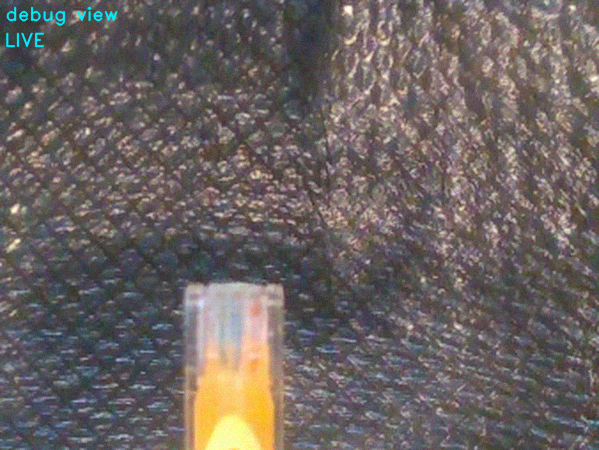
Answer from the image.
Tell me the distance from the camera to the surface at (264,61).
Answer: Depth: 40 cm.
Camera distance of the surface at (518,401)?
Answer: I'd say 38 cm.
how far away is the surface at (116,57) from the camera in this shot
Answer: It's roughly 39 cm from the lens.
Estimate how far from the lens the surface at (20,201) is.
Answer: Maybe 38 cm.
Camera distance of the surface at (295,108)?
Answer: That's 39 cm.
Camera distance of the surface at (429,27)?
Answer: It's roughly 40 cm from the lens.
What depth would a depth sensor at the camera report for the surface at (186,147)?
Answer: The camera is 39 cm from the surface at (186,147).
